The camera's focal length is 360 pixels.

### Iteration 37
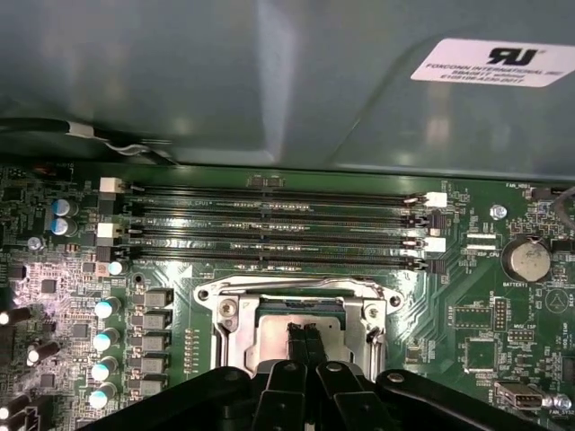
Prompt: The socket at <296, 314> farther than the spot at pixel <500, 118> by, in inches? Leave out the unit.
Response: 2.8

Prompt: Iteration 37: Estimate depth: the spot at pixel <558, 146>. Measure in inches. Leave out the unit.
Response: 5.0


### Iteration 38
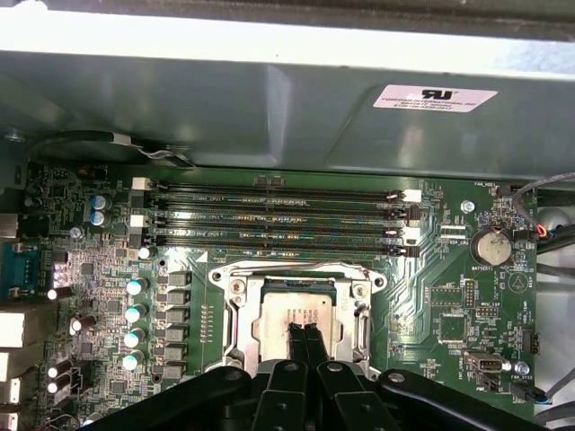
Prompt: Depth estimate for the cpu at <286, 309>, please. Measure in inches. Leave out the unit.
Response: 7.9

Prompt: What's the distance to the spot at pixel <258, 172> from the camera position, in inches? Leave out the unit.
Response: 8.3

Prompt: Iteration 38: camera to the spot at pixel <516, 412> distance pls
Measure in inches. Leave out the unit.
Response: 8.3


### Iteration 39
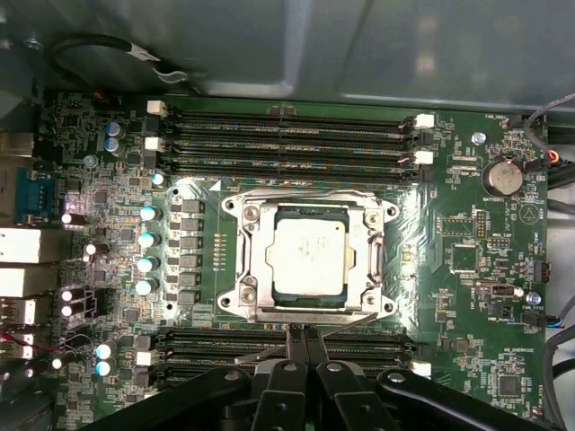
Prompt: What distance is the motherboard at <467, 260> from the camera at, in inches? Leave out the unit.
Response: 8.4


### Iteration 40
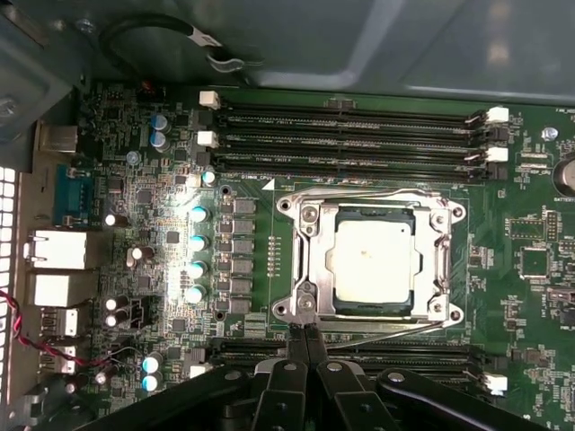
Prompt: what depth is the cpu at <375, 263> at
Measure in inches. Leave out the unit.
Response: 7.4

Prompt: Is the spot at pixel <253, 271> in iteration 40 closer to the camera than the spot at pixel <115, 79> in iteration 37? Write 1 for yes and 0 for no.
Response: 0

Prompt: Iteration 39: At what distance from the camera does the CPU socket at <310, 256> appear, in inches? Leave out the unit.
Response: 8.0

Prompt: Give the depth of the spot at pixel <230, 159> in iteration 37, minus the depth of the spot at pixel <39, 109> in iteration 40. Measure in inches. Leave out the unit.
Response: 1.4

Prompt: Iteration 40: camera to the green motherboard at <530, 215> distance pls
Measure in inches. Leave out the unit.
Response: 7.8

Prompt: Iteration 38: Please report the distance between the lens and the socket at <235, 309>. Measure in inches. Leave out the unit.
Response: 8.0

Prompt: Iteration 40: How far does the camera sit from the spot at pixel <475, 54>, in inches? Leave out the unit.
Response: 6.1

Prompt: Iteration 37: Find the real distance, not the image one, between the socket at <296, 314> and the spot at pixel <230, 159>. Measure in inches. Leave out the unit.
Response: 3.2

